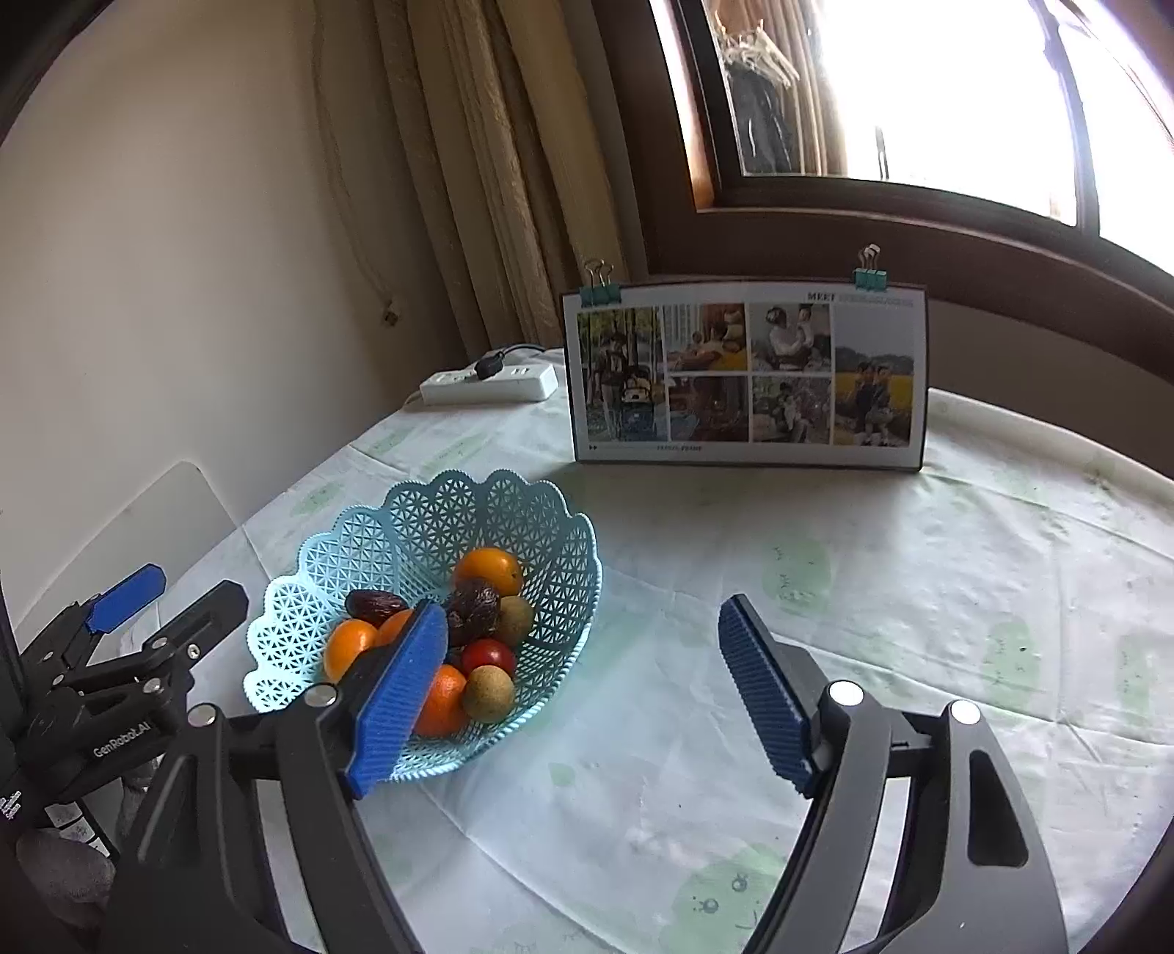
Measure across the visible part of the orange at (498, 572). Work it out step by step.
Physical size ≈ 3.9 cm
Edges: (459, 562), (522, 578)
Size in pixels = √((522 - 459)² + (578 - 562)²) = 65 px
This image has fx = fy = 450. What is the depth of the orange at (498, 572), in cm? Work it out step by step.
Distance from the camera = focal length · physical size / size in pixels = 450 · 3.9 / 65 = 27.0 cm
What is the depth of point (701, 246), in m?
0.685
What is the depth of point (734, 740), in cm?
17.7
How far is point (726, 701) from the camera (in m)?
0.194
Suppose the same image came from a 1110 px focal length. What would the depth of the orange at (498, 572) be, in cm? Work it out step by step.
Distance from the camera = focal length · physical size / size in pixels = 1110 · 3.9 / 65 = 66.6 cm
